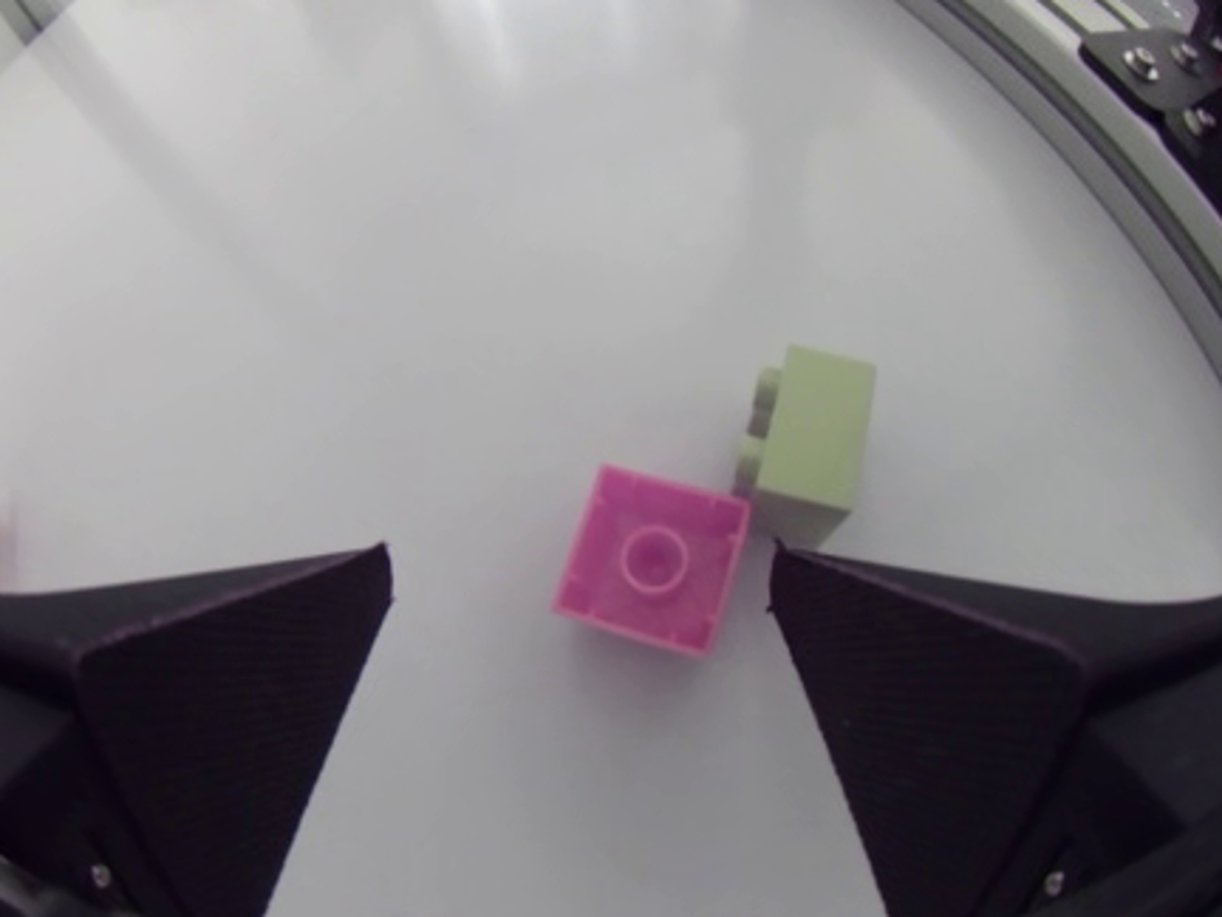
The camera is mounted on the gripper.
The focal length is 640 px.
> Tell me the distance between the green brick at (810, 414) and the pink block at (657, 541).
0.038 m.
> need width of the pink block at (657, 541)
0.030 m.
